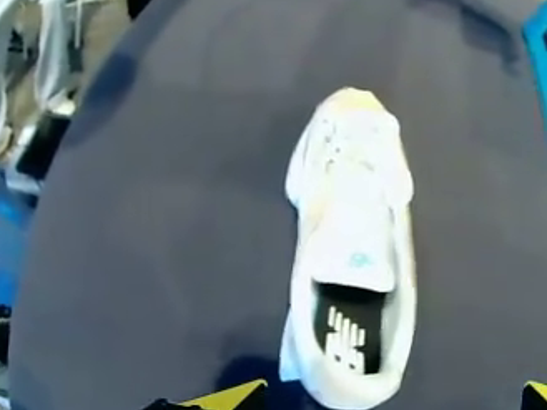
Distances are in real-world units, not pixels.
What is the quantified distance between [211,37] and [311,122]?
0.750 feet

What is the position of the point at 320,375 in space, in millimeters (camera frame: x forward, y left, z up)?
(190, -23, -101)

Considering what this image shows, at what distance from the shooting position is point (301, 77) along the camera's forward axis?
40.5cm

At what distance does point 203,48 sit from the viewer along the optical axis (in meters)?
0.425

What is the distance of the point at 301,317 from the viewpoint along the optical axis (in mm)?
212

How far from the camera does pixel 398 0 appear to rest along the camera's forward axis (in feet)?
1.600

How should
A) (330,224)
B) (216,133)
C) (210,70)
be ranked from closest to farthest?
(330,224) → (216,133) → (210,70)

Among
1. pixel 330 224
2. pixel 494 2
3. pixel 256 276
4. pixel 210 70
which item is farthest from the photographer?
pixel 494 2

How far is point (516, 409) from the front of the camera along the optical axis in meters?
0.248

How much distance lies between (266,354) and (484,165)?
32.5cm

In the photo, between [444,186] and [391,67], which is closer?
[444,186]

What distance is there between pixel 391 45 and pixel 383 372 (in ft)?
1.383

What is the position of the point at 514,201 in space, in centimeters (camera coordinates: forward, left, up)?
(34.3, -28.0, 1.2)

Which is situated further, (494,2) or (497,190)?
(494,2)

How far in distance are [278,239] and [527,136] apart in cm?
36.7

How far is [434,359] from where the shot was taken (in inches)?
10.89

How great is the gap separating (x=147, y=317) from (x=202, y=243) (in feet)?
0.282

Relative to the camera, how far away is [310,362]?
0.648 ft

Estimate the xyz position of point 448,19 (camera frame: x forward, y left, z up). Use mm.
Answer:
(480, -257, 328)

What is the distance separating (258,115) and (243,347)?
23.7 centimetres

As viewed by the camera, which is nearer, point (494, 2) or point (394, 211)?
point (394, 211)

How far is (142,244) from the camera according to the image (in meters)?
0.325

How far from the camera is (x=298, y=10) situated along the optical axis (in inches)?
18.12
